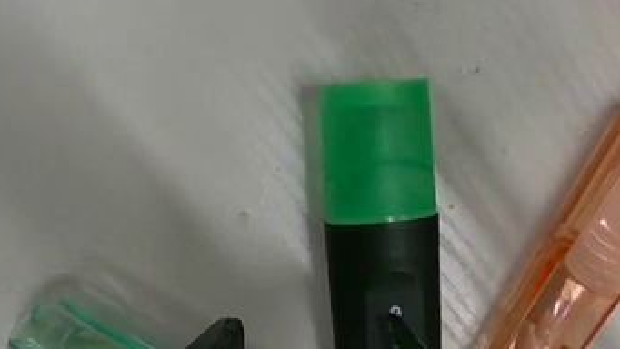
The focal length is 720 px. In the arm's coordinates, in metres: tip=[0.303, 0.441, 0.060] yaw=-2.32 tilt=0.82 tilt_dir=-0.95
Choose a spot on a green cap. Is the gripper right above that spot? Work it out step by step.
Green cap: pixel (377, 122)
Spot straight below the gripper: (290, 308)
Gap right in the picture ≈ 0.018 m
Gap up in the picture ≈ 0.044 m
Picture right, in the arm's axes = (cos(yaw), sin(yaw)) = (cos(-2.32), sin(-2.32)) = (-0.681, -0.732)
Picture up, in the arm's axes = (-sin(yaw), cos(yaw)) = (0.732, -0.681)
Move = gap right × picture right + gap up × picture up = 0.018 × (-0.681, -0.732) + 0.044 × (0.732, -0.681) = (0.020, -0.043) m
New position = tip + move = (0.303, 0.441) + (0.020, -0.043) = (0.323, 0.398) m
Length of the move = √(0.020² + (-0.043)²) = 0.047 m
Lined up (within 0.02 m)? 0.047 ≥ 0.02, so no
